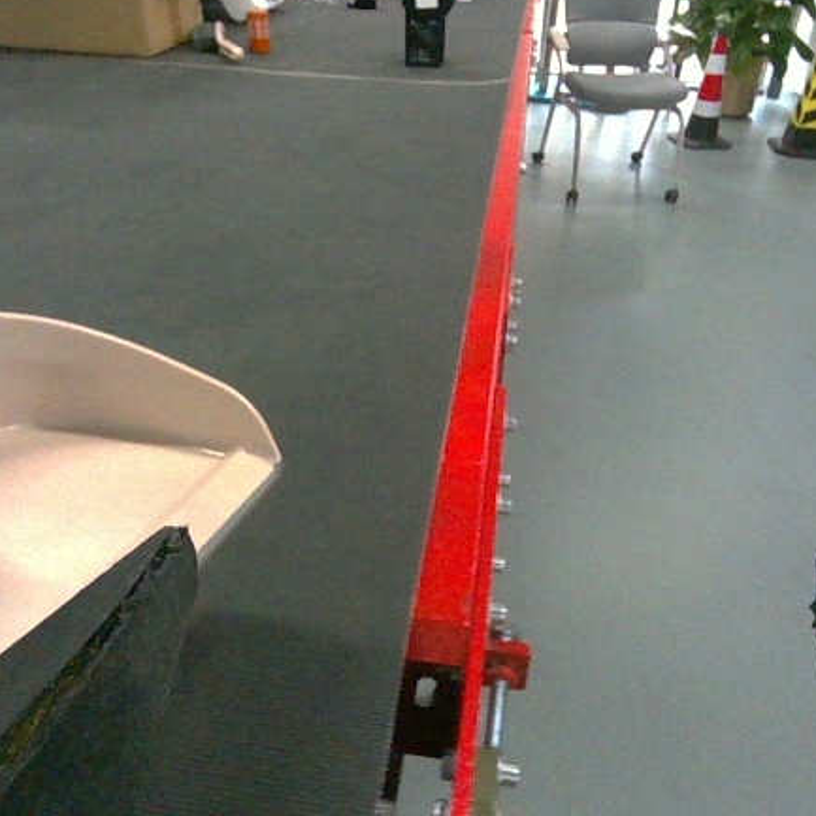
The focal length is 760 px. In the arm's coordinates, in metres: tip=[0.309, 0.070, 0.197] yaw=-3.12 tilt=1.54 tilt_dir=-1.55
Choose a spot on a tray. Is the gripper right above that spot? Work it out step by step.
Tray: pixel (42, 458)
Going straight down, the gripper lands: below the image
Error right in the image ≈ -0.186 m
Error up in the image ≈ 0.190 m
Image right, in the arm's axes = (cos(yaw), sin(yaw)) = (cos(-3.12), sin(-3.12)) = (-1.000, -0.022)
Image up, in the arm's axes = (-sin(yaw), cos(yaw)) = (0.022, -1.000)
Move = error right × image right + error up × image up = -0.186 × (-1.000, -0.022) + 0.190 × (0.022, -1.000) = (0.190, -0.186) m
Target = tip + move = (0.309, 0.070) + (0.190, -0.186) = (0.499, -0.116) m
Distance to move = √(0.190² + (-0.186)²) = 0.266 m
Lined up (within 0.02 m)? 0.266 ≥ 0.02, so no
